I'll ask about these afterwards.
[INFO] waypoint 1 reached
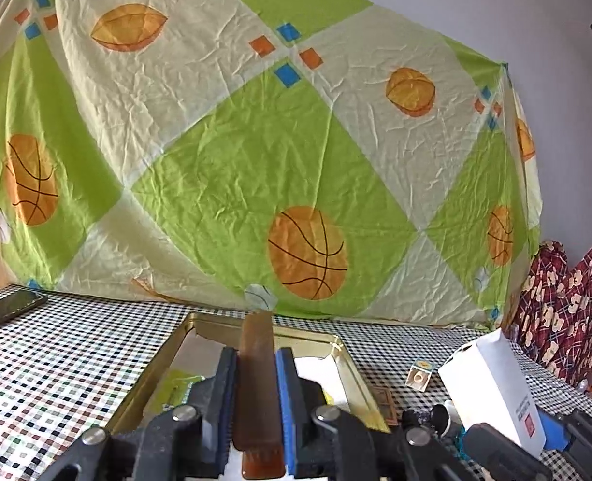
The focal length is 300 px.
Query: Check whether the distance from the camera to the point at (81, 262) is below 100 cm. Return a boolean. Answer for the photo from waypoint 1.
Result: true
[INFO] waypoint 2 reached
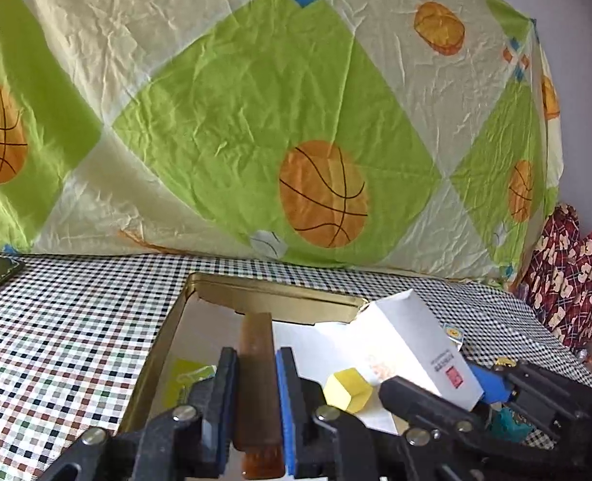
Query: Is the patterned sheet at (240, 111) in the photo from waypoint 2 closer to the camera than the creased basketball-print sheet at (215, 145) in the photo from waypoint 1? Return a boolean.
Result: true
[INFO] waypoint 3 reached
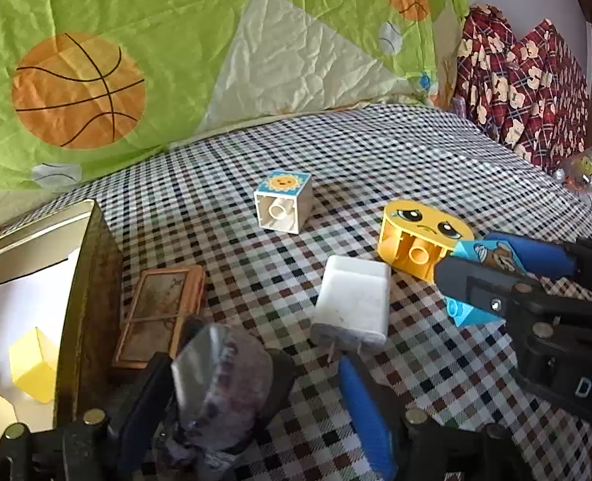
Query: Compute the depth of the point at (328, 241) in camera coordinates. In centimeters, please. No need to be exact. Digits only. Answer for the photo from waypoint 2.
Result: 47
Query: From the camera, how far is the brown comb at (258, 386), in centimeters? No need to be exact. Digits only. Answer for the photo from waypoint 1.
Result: 10
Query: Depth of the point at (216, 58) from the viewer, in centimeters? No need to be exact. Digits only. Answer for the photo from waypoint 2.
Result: 32
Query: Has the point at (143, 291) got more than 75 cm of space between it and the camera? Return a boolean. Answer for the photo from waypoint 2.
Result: false
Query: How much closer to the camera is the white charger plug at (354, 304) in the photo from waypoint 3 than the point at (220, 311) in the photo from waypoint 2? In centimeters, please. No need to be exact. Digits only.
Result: 16
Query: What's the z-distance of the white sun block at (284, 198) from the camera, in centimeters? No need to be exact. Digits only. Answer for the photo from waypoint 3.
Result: 20
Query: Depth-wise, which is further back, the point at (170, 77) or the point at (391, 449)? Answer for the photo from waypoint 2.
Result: point at (170, 77)
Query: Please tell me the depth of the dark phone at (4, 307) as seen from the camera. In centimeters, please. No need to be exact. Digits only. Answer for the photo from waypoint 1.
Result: 27
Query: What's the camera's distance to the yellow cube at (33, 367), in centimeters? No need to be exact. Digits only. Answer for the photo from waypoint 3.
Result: 9
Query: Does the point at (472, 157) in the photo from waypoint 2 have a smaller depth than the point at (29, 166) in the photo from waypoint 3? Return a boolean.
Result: false
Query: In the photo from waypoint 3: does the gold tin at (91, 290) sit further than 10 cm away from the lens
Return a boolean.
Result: true
